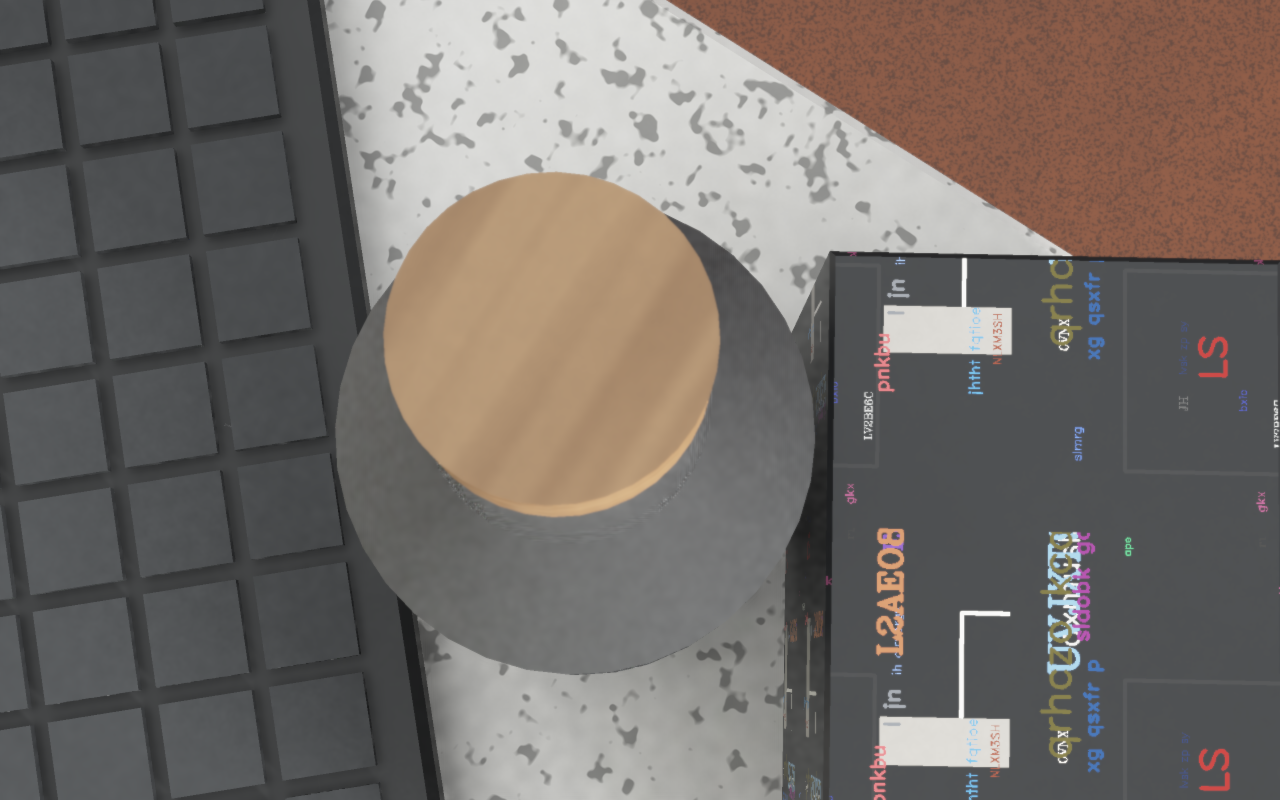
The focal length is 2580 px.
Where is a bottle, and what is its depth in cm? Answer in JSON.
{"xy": [573, 428], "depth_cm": 22.9}
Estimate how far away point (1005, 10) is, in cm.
120.8
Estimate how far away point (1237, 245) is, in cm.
119.7
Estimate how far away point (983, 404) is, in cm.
36.2
